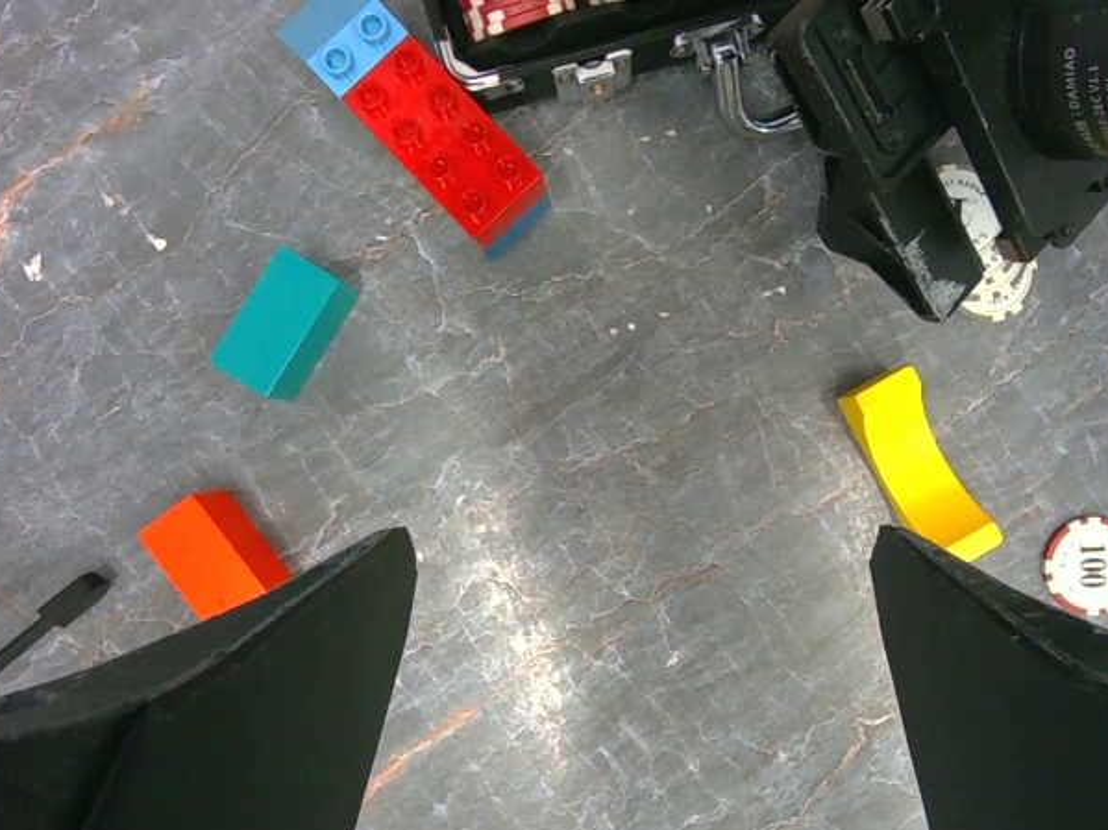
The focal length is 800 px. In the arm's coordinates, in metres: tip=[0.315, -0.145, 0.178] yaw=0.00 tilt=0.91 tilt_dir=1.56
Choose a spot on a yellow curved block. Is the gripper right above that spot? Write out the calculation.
Yellow curved block: at (883, 407)
Where the gripper would land: (637, 505)
Gap right in the picture ≈ 0.091 m
Gap up in the picture ≈ 0.038 m
Picture right, in the arm's axes = (cos(yaw), sin(yaw)) = (cos(0.00), sin(0.00)) = (1.000, 0.000)
Picture up, in the arm's axes = (-sin(yaw), cos(yaw)) = (0.000, 1.000)
Move = gap right × picture right + gap up × picture up = 0.091 × (1.000, 0.000) + 0.038 × (0.000, 1.000) = (0.091, 0.038) m
Goal = tip + move = (0.315, -0.145) + (0.091, 0.038) = (0.406, -0.107) m
Length of the move = √(0.091² + 0.038²) = 0.099 m
Lined up (within 0.02 m)? 0.099 ≥ 0.02, so no
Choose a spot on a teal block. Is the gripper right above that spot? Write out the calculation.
Teal block: at (298, 304)
Where the gripper would land: (637, 505)
Gap right in the picture ≈ -0.121 m
Gap up in the picture ≈ 0.074 m
Picture right, in the arm's axes = (cos(yaw), sin(yaw)) = (cos(0.00), sin(0.00)) = (1.000, 0.000)
Picture up, in the arm's axes = (-sin(yaw), cos(yaw)) = (0.000, 1.000)
Move = gap right × picture right + gap up × picture up = -0.121 × (1.000, 0.000) + 0.074 × (0.000, 1.000) = (-0.121, 0.074) m
Goal = tip + move = (0.315, -0.145) + (-0.121, 0.074) = (0.194, -0.071) m
Length of the move = √((-0.121)² + 0.074²) = 0.142 m
Lined up (within 0.02 m)? 0.142 ≥ 0.02, so no
